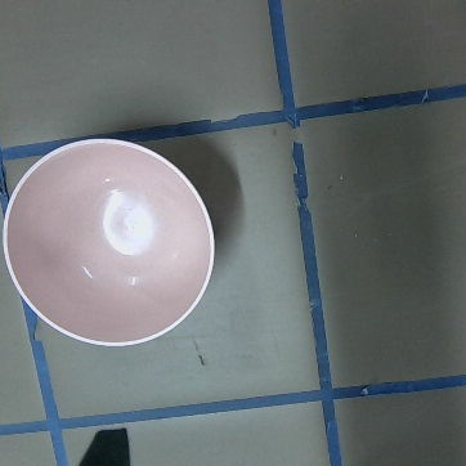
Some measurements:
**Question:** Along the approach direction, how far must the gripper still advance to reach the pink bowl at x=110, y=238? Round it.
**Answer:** approx. 32 cm

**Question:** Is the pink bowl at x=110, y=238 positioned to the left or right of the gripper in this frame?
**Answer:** left

